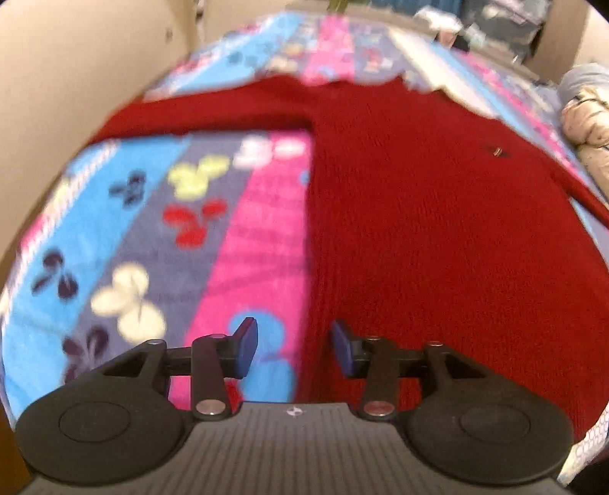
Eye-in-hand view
Could you work out the distance between the spot at pixel (483,245) and the spot at pixel (52,231), in millimeters? Format: JSON -> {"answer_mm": 444}
The spot at pixel (366,272) is how far from the camera, in millimeters? Format: JSON -> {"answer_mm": 218}
depth of the spot at pixel (240,254)
I need it in millimeters. Format: JSON -> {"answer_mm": 222}
Find the distance between the spot at pixel (252,179) and the camera. I need it in millimeters. Format: JSON -> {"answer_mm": 277}
